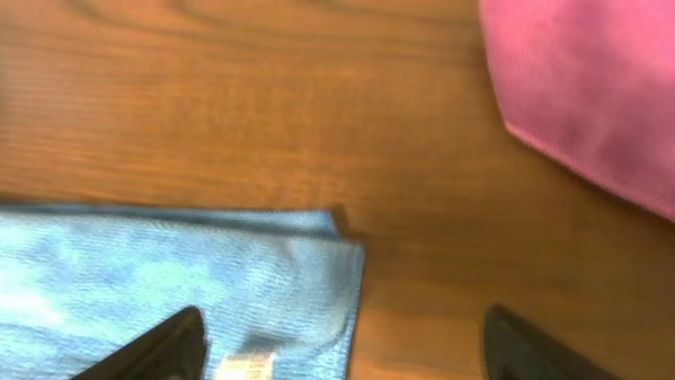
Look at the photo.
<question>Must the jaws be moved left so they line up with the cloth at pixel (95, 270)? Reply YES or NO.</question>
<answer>YES</answer>
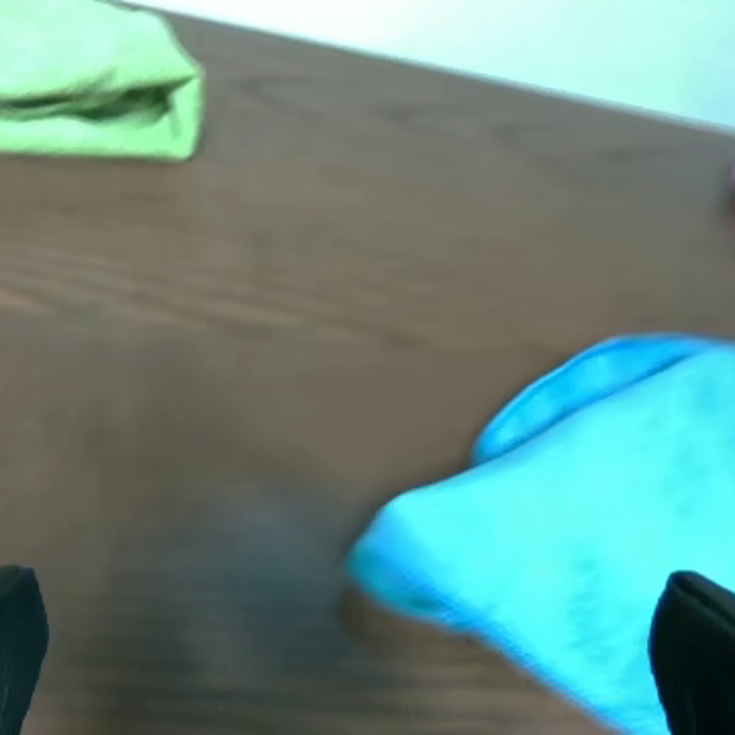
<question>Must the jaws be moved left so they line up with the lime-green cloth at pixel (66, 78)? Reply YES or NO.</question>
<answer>YES</answer>
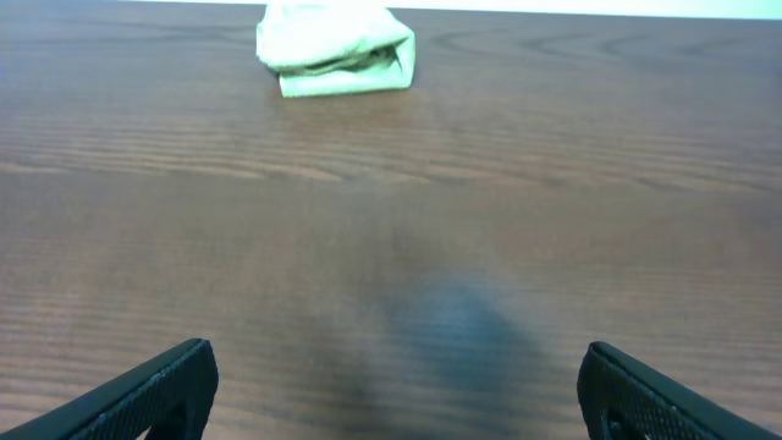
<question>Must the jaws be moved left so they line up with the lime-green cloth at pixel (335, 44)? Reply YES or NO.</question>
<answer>YES</answer>
